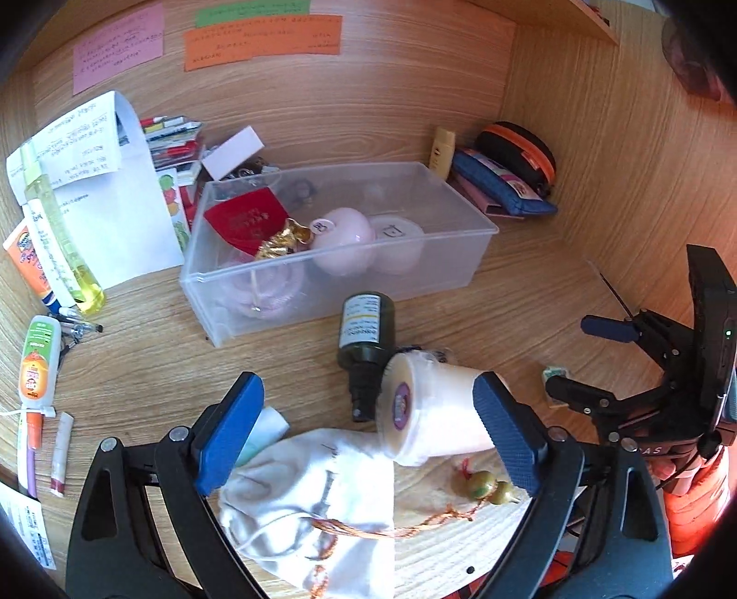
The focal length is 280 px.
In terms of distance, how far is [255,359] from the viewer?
20.6 centimetres

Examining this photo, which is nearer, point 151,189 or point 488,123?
point 151,189

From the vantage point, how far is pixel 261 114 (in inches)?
11.92

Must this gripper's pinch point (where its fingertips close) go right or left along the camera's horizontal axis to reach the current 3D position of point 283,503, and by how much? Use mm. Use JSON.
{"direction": "left", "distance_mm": 39}

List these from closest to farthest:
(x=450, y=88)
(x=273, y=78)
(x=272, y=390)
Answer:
(x=272, y=390) → (x=273, y=78) → (x=450, y=88)

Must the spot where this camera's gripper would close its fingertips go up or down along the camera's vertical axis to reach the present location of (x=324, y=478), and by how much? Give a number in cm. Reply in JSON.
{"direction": "down", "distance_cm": 5.4}

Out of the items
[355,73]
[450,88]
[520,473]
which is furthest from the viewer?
[450,88]

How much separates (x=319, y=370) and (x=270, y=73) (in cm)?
36.2

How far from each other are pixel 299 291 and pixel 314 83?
30.3cm

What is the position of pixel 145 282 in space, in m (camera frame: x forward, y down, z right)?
(0.250, -0.018, -0.256)

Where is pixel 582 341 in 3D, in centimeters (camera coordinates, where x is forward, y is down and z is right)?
(23.9, 4.7, 23.0)

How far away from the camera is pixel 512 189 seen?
0.34m

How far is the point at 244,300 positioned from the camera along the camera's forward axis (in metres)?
0.19

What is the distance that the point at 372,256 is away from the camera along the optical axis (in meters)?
0.20

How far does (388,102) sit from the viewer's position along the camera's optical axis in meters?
0.36

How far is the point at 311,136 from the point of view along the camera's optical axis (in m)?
0.35

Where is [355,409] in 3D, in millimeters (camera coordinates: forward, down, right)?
(165, 69, -9)

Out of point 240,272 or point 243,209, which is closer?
point 240,272

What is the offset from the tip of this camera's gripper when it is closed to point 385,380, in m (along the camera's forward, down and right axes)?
(0.040, 0.016, 0.010)

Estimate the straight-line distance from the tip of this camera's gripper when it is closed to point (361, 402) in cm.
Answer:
4.7

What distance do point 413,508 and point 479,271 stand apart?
0.25 meters

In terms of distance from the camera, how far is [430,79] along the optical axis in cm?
34.4

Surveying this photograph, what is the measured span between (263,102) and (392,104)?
194mm

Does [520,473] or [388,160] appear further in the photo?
[388,160]

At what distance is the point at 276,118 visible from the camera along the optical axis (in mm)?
316

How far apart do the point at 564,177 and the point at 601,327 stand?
0.962 feet

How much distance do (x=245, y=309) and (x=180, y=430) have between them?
140 mm
